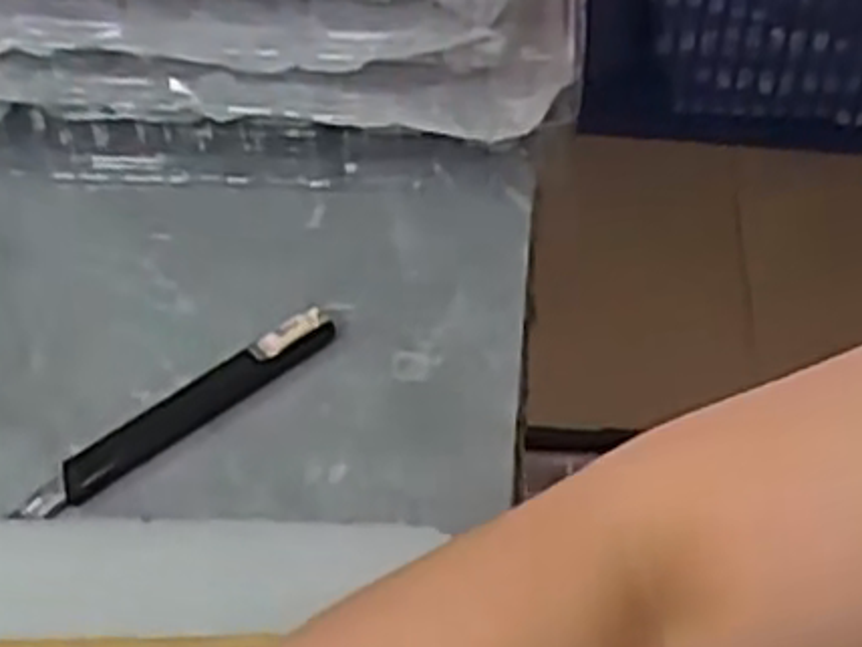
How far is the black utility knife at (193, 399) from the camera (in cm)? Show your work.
Edges: (16, 519), (331, 316)
Actual size across the line of sight ≈ 13.8 cm
Size in the image = √((331 − 16)² + (519 − 316)²) = 375 px
Focal length ≈ 1300 px
Depth = focal length × actual size ÷ size in the image = 1300 × 13.8 ÷ 375 = 47.8 cm
